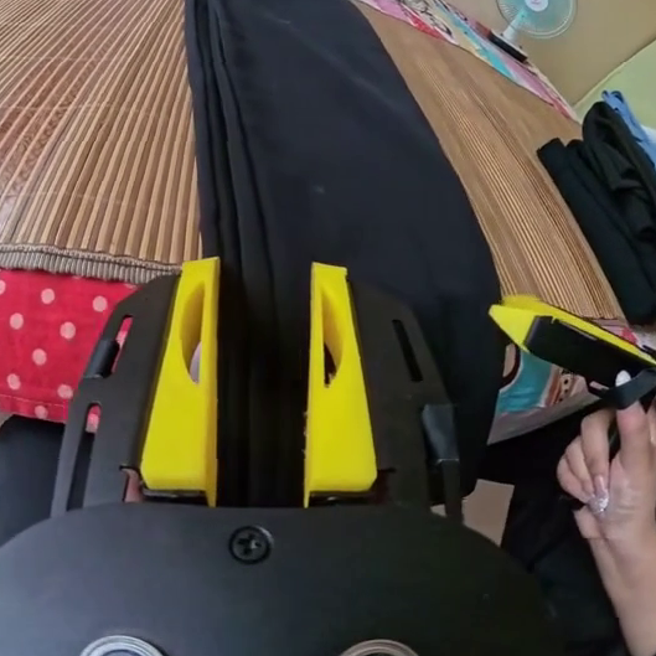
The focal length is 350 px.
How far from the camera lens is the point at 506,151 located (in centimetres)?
50.5

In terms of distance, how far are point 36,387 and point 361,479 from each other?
0.168m

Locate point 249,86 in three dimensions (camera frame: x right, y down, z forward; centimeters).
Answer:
(-6.2, -20.8, 25.0)

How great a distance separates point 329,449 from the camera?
0.073m

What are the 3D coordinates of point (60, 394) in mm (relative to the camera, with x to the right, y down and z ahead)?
(-134, 40, 145)

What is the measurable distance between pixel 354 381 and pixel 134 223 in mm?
164

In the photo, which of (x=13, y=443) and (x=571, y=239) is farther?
(x=571, y=239)

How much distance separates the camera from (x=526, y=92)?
2.759ft

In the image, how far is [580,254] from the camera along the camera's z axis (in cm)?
46.2

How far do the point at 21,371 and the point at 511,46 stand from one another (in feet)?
5.904

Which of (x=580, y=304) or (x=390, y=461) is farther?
(x=580, y=304)

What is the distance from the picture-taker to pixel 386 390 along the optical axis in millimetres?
85

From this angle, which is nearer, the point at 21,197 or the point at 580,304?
the point at 21,197

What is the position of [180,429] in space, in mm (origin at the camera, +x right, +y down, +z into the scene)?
(-31, 23, 69)

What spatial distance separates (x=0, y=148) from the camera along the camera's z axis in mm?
148

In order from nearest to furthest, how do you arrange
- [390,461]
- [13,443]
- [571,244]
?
[390,461]
[13,443]
[571,244]

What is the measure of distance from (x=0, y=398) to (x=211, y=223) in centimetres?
15.8

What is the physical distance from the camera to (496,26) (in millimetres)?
1192

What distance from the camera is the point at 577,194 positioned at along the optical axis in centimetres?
51.0

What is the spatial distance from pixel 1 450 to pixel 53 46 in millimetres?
368

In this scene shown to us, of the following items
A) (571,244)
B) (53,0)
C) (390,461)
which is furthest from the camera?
(571,244)

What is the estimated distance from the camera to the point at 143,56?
235 millimetres

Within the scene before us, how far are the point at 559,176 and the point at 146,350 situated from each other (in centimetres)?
71.0
